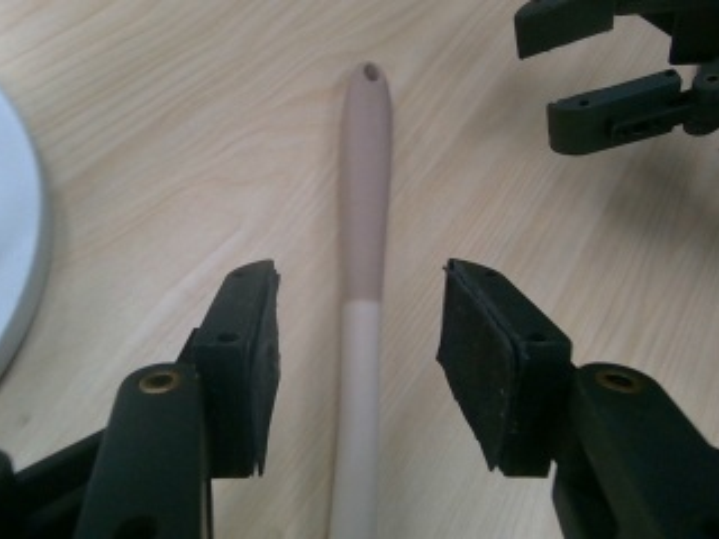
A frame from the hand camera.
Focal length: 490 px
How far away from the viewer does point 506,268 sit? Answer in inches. About 8.6 inches.
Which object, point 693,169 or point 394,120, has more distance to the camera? Point 693,169.
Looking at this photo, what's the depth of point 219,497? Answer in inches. About 5.7 inches.
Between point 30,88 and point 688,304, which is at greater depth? Point 688,304.
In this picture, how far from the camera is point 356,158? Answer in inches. About 8.3 inches.
